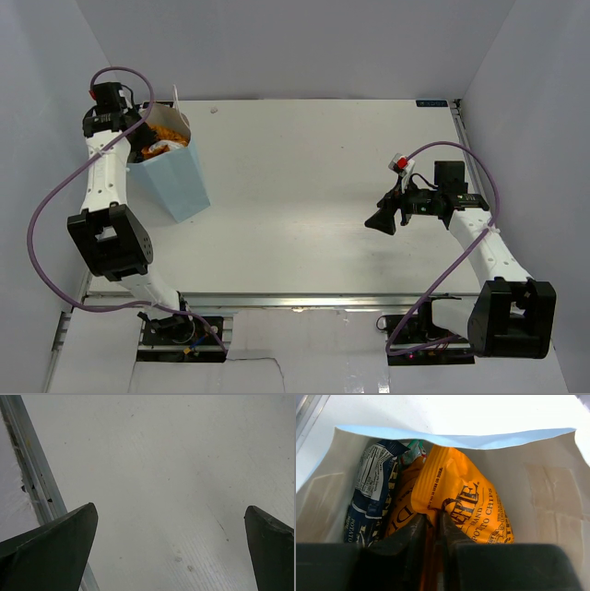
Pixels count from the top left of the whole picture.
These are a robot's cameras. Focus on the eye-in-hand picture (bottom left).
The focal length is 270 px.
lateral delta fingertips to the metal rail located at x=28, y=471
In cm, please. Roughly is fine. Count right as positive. -21
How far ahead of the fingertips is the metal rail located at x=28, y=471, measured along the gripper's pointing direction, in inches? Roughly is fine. 7
